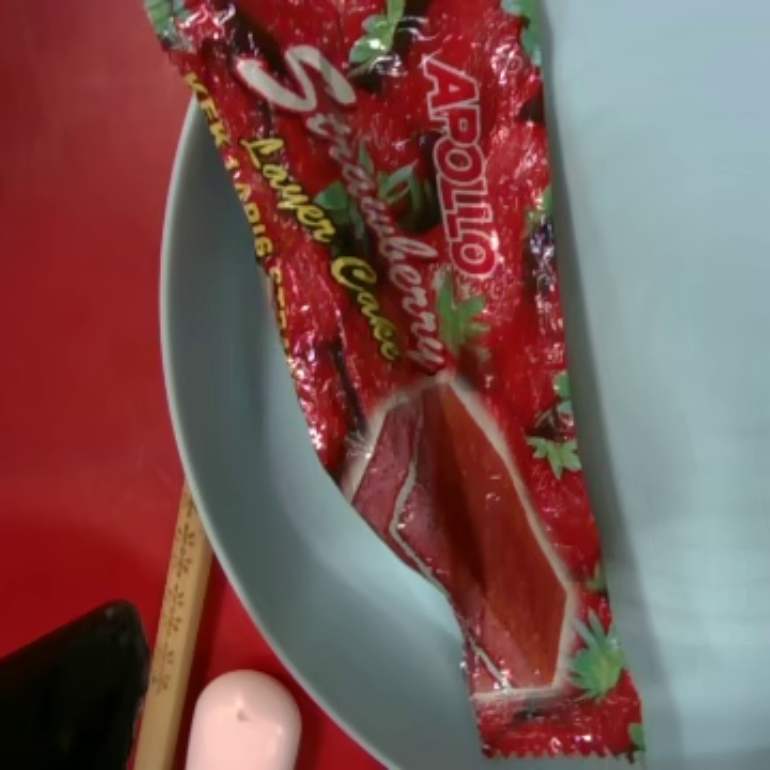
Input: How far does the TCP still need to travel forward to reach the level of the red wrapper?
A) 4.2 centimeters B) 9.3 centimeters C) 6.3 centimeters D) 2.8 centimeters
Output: A
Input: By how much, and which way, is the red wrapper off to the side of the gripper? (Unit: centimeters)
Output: 1.6 centimeters to the left
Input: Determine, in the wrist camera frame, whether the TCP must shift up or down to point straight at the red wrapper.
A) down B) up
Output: B
